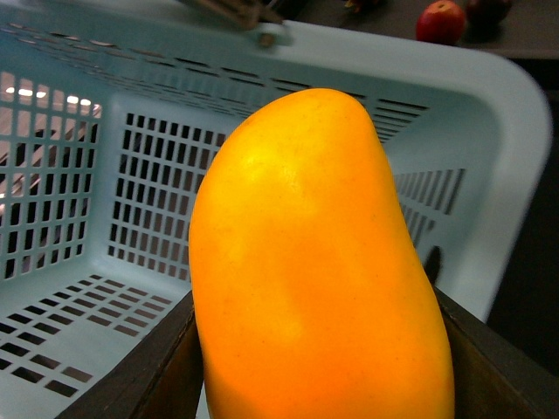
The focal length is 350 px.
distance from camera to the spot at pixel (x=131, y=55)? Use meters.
0.21 meters
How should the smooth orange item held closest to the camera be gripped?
Gently, to avoid bruising it
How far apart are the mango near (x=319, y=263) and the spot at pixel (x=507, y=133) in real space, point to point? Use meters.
0.12 meters
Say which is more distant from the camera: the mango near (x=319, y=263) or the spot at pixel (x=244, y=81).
the spot at pixel (x=244, y=81)
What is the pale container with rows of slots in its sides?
A plastic basket
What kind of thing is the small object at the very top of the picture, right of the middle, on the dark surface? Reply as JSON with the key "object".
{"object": "red round fruit or vegetable"}
